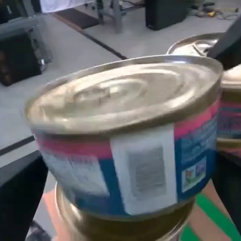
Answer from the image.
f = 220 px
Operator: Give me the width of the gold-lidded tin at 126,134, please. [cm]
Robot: 6.8 cm
